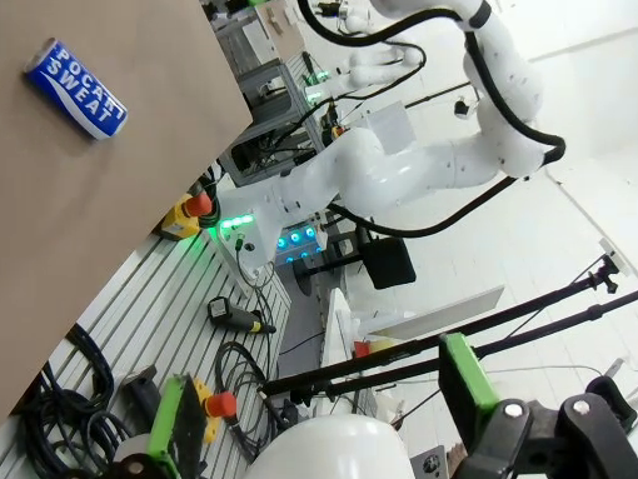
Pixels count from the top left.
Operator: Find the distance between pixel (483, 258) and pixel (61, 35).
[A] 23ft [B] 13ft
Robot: B
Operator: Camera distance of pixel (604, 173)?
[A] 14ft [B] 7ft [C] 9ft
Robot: A
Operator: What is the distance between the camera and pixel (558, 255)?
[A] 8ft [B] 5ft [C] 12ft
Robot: C
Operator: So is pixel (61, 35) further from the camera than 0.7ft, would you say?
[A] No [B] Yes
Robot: B
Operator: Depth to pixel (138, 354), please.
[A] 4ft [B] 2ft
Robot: B
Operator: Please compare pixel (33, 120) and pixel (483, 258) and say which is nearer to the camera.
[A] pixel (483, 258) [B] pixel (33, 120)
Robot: B
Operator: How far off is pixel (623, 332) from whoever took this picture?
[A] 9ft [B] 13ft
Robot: A
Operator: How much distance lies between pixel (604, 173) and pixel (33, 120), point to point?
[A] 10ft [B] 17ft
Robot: B
